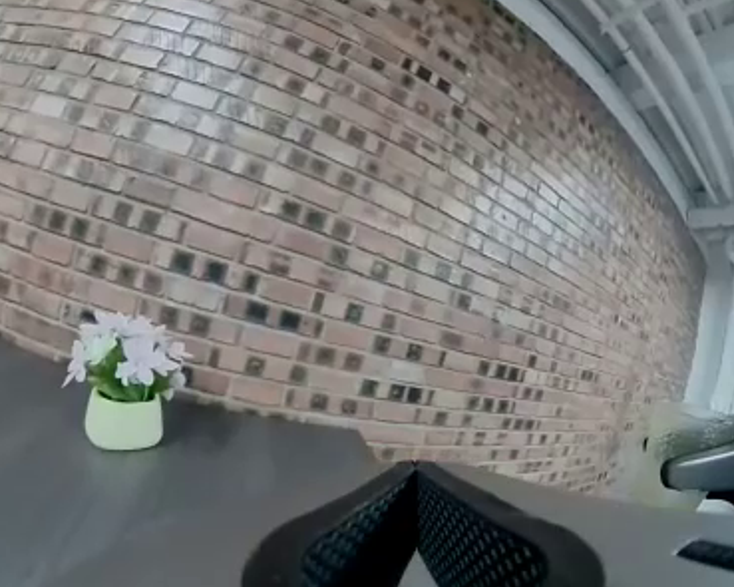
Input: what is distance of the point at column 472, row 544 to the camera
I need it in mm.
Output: 65 mm
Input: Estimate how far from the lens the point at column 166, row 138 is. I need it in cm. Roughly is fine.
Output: 60 cm
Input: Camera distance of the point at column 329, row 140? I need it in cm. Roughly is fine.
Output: 71 cm
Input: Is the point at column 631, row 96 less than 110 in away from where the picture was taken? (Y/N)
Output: Y
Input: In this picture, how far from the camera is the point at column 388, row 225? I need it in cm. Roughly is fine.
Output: 77 cm
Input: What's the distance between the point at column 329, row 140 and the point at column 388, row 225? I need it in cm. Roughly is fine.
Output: 26 cm
